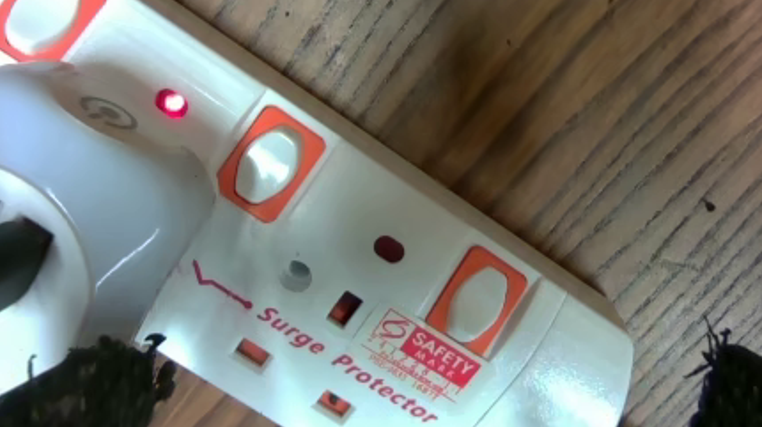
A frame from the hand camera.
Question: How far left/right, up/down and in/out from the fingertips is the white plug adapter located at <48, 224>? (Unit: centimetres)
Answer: Left 6.0 cm / up 2.5 cm / forward 0.6 cm

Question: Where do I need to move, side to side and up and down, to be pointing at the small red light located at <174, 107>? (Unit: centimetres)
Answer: Left 5.3 cm / up 3.3 cm

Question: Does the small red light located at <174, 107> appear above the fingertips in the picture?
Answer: Yes

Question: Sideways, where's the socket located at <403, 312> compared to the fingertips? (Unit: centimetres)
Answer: Left 0.6 cm

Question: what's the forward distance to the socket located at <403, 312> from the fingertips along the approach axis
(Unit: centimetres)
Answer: Approximately 3.0 cm

